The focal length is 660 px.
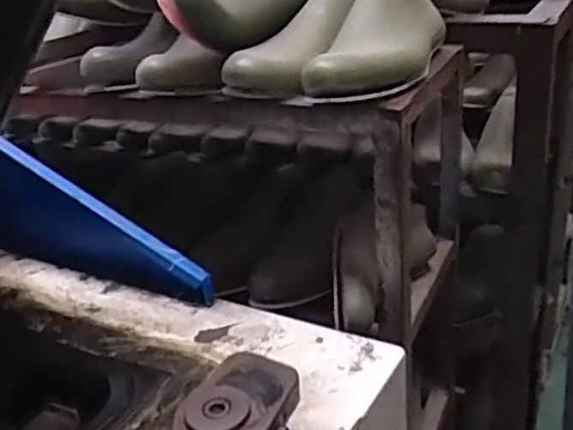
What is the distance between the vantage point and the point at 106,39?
2.650ft

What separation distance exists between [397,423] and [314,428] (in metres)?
0.133

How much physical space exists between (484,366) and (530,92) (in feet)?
1.442

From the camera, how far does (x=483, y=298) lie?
957 millimetres

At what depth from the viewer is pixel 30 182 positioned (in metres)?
0.737

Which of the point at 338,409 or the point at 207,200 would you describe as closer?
the point at 338,409

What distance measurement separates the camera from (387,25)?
0.637 meters

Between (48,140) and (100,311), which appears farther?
(48,140)

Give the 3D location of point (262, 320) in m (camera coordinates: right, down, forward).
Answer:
(-0.024, 0.104, 0.647)

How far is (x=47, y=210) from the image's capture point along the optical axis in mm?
747

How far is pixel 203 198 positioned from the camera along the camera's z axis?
3.209ft

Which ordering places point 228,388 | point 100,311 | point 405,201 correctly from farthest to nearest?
point 100,311 → point 405,201 → point 228,388

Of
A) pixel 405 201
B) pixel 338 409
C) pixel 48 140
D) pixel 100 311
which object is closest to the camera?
pixel 338 409

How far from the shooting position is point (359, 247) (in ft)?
2.292

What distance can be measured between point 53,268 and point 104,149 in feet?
1.551

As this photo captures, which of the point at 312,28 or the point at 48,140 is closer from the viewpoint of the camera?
the point at 312,28

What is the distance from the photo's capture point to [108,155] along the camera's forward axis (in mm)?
1178

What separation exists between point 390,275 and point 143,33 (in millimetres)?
378

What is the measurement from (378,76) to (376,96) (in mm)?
17

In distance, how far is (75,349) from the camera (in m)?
0.626

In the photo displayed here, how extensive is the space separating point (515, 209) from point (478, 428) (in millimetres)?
388

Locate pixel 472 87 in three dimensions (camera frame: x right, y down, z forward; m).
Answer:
(0.358, -0.246, 1.275)

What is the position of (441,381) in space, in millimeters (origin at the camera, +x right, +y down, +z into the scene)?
(236, 253, 1005)
